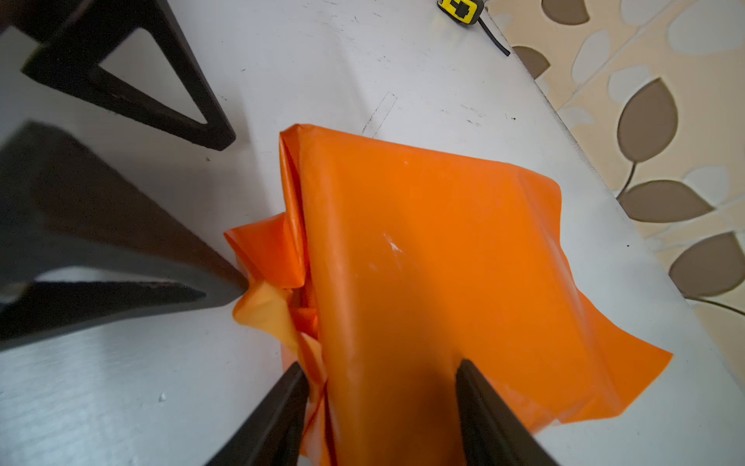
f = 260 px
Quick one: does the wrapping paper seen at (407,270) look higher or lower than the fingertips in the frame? higher
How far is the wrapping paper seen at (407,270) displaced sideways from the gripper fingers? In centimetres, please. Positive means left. -1.3
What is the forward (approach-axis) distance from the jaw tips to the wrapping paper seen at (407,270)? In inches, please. 1.5
